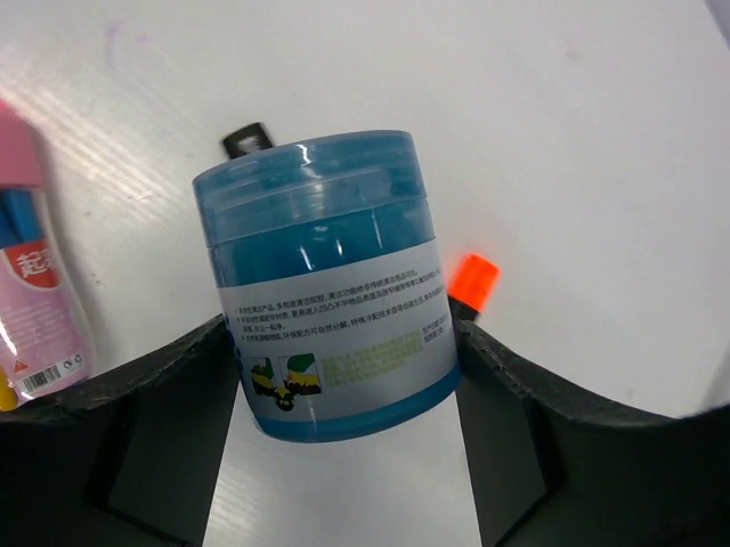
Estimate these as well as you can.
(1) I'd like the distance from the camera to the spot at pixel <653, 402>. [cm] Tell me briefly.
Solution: Looks like 39.3 centimetres.
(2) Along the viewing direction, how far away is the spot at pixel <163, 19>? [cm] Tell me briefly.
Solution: The spot at pixel <163, 19> sits about 21.8 centimetres away.
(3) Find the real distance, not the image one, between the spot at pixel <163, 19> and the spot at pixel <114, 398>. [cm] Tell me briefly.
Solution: The distance is about 21.2 centimetres.
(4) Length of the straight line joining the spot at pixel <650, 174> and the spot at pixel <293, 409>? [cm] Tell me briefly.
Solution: Somewhere around 38.0 centimetres.
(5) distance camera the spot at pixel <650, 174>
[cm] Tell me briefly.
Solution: Depth: 36.7 centimetres.
